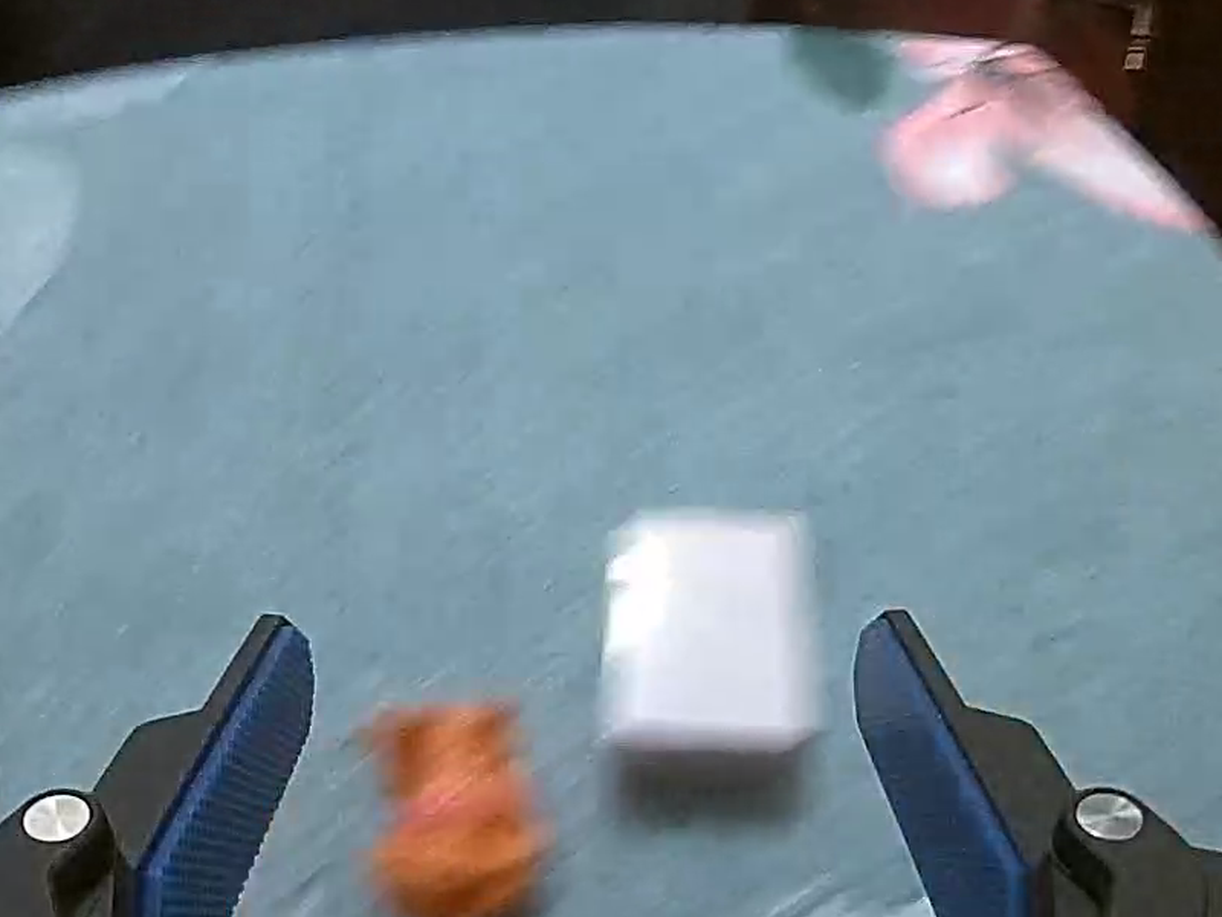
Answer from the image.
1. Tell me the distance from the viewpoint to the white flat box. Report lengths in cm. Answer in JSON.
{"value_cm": 16.8}
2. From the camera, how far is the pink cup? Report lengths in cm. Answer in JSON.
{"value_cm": null}
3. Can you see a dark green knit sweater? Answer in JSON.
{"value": false}
